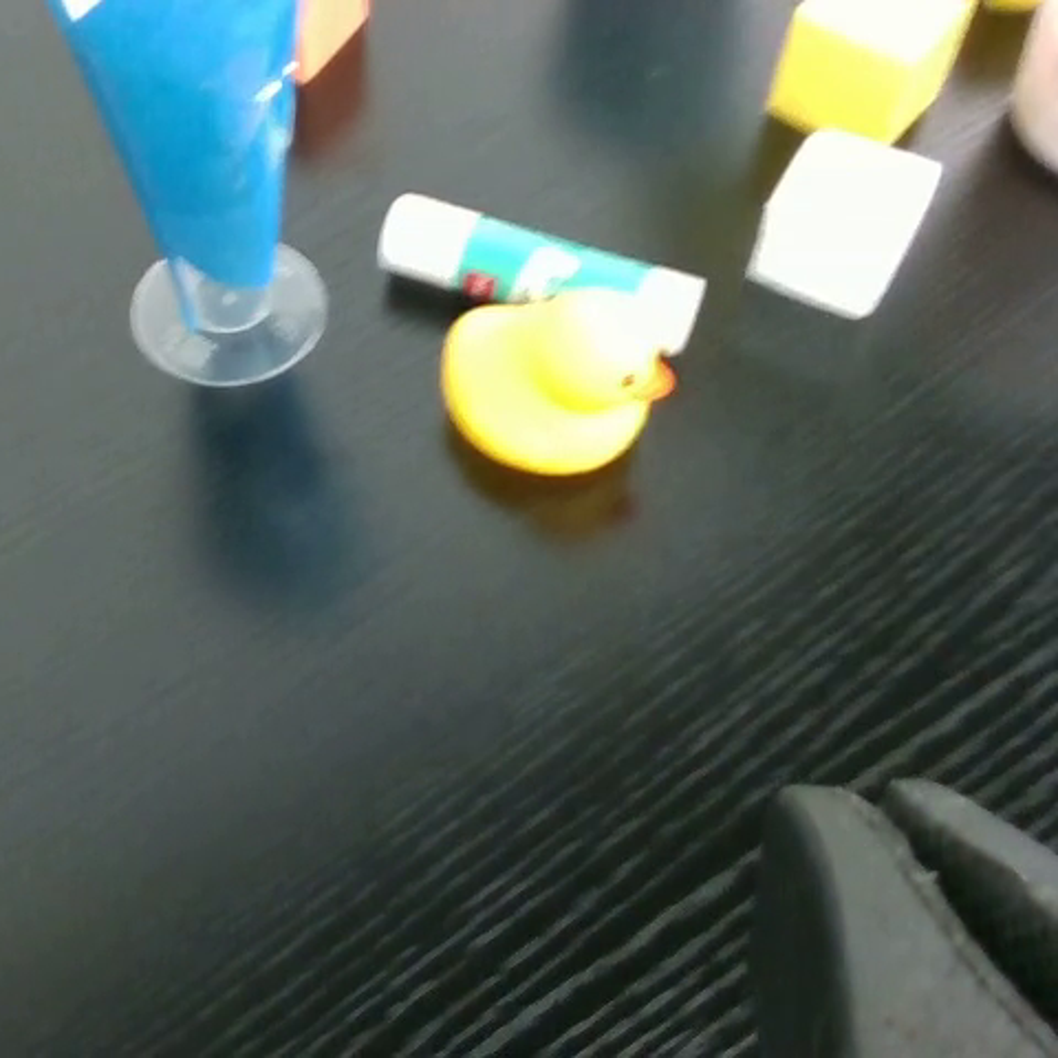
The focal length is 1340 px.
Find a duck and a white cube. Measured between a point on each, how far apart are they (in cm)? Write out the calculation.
Duck: at (552, 384), depth ~ 32.0 cm
White cube: at (845, 210), depth ~ 34.6 cm
Offset in the image plane ~ 9.1 cm
Depth offset = 34.6 - 32.0 = 2.6 cm
Total distance = sqrt(offset in the image plane**2 + depth offset**2) = sqrt(9.1**2 + 2.6**2) = 9.5 cm
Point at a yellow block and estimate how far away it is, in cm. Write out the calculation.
Location: (865, 65)
Edge pixels: (776, 71), (948, 71)
Apparent size = 948 - 776 = 172 px
Real size ~ 4.7 cm
Distance = focal length * real size / apparent size = 1340 * 4.7 / 172 = 36.6 cm
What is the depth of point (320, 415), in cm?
35.0
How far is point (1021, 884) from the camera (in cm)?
9.4
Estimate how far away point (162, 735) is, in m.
0.30
